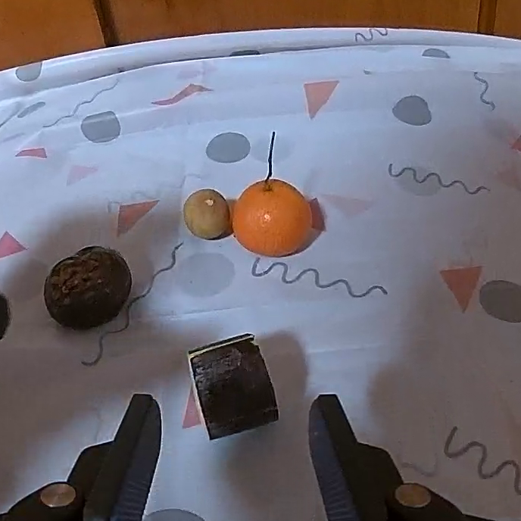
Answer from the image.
The smaller dull yellow-brown round fruit at x=207, y=213 appears at a camera distance of 25 cm.
The camera is separated from the counter at x=510, y=178 by 27 cm.
By my estimate, the round bright orange tangerine at x=271, y=217 is 23 cm from the camera.
